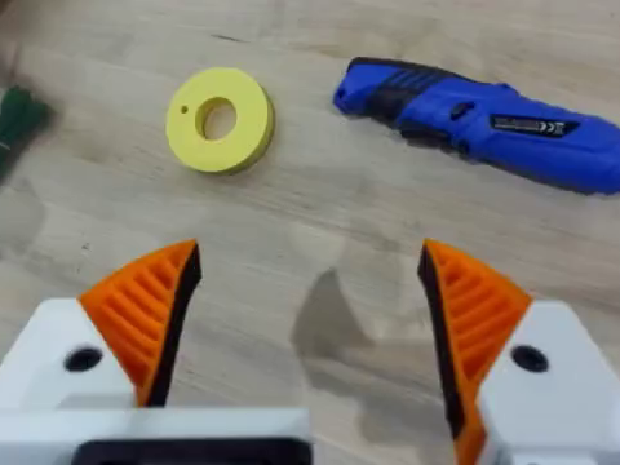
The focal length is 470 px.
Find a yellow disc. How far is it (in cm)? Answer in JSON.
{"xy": [220, 85], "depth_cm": 38.7}
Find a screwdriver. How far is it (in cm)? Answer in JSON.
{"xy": [559, 146], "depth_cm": 29.6}
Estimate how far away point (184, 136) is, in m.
0.389
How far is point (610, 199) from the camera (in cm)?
32.0
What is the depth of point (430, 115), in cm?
32.3
